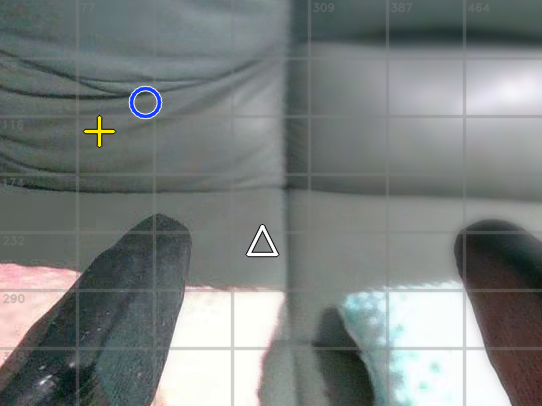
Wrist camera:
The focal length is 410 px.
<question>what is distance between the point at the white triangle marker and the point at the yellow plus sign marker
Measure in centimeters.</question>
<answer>about 28.7 centimeters</answer>
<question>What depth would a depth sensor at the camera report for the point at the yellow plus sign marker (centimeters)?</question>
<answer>about 61.1 centimeters</answer>
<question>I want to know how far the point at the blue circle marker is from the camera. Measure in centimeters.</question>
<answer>about 60.7 centimeters</answer>
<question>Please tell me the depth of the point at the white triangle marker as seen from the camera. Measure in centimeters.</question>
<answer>about 58.2 centimeters</answer>
